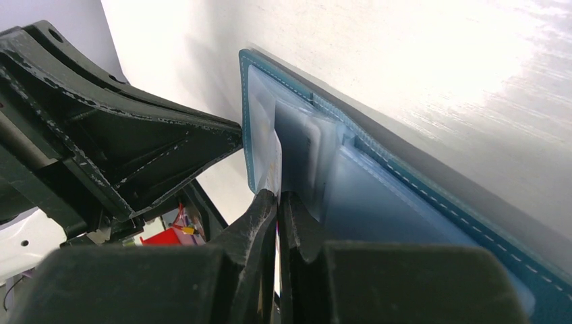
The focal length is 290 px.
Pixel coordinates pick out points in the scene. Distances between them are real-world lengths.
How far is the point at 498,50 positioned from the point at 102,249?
0.289 feet

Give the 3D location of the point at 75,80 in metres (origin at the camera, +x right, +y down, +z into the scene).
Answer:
(-0.097, -0.037, 0.134)

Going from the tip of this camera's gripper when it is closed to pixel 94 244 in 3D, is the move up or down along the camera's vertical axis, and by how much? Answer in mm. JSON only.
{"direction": "down", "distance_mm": 27}

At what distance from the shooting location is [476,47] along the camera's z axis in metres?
0.07

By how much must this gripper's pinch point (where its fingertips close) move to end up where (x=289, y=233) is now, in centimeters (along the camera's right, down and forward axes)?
(0.4, 0.5, -5.4)

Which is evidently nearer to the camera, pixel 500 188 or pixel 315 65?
pixel 500 188

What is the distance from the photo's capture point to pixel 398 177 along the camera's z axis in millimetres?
98

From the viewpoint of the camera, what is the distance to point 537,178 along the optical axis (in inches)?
2.81

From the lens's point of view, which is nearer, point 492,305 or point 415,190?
point 492,305

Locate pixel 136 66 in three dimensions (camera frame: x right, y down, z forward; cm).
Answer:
(-20.6, -13.2, 40.5)

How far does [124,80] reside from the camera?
560 millimetres

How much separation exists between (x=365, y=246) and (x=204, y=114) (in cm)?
16.7

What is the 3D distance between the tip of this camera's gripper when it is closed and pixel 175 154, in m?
0.07

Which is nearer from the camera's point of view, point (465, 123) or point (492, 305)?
point (492, 305)

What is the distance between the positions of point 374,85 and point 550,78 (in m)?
0.05

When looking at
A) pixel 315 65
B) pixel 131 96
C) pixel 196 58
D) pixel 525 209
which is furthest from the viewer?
pixel 196 58

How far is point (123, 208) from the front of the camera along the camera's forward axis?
166 mm

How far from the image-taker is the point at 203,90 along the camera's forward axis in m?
0.23

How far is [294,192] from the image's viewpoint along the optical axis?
0.447 feet

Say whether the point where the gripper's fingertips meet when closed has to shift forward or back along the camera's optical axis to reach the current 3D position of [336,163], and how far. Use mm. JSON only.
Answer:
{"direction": "back", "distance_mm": 36}

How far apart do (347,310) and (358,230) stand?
8.8 centimetres

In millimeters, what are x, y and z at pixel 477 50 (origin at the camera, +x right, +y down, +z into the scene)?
(48, -28, 72)

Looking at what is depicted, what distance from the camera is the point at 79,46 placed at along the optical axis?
0.51m

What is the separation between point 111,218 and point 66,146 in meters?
0.05

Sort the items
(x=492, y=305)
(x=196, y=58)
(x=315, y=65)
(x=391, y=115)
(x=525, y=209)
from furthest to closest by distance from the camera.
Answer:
(x=196, y=58) > (x=315, y=65) > (x=391, y=115) > (x=525, y=209) > (x=492, y=305)

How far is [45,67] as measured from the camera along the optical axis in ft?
0.40

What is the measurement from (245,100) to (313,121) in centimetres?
6.3
